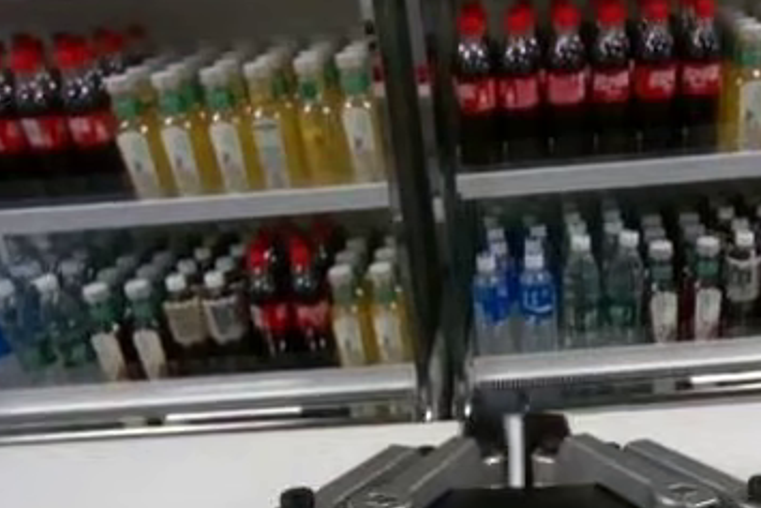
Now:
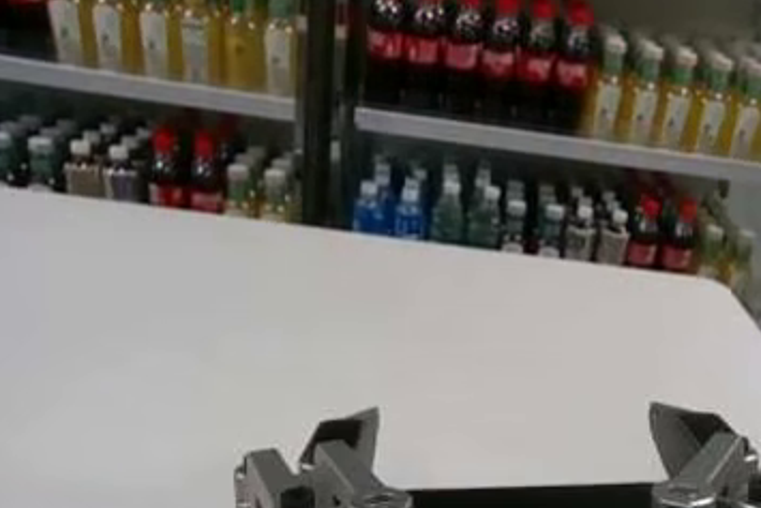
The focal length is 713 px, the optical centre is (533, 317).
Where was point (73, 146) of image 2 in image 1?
[169, 283]
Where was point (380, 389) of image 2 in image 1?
out of view
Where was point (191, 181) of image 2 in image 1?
[293, 294]
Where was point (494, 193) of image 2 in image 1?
[630, 239]
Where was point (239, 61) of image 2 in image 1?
[320, 153]
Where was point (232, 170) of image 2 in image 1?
[334, 274]
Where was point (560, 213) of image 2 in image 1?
[715, 246]
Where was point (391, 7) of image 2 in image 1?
[476, 51]
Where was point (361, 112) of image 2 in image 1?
[463, 179]
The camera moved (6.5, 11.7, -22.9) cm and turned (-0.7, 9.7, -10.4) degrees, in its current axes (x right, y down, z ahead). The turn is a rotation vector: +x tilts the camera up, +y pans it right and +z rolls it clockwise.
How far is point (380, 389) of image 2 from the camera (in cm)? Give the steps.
Same point in image 1: out of view, so can't triangulate
Estimated depth ≈ 43.7 cm
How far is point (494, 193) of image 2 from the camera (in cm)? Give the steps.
Same point in image 1: (630, 239)
Lens distortion: small
Corrected for the turn = (630, 239) rotated by (0.7, -9.7, 10.4) degrees = (523, 239)
Disparity in y = 239 - 193 = 46 px
Pixels from centre = 239 - 317 = -78 px
Depth = (focal length * move down - pixels from centre * move ahead) / disparity = (713 * 11.7 - (-78) * (-22.9)) / 46 = (8342.1 - 1786.2) / 46 = 6555.9 / 46 = 142.5 cm
